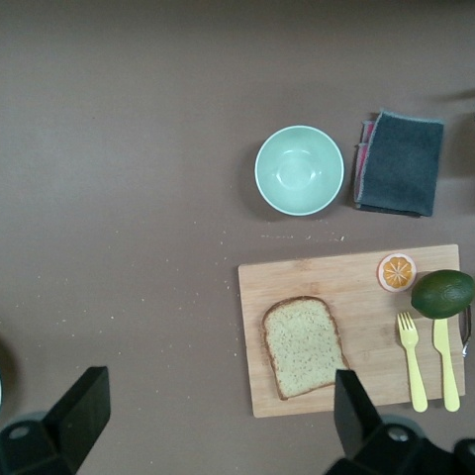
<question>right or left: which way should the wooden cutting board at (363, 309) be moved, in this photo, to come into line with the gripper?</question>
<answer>left</answer>
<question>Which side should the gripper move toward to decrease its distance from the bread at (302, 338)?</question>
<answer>right</answer>
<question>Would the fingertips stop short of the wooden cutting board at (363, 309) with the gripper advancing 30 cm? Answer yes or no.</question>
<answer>yes</answer>
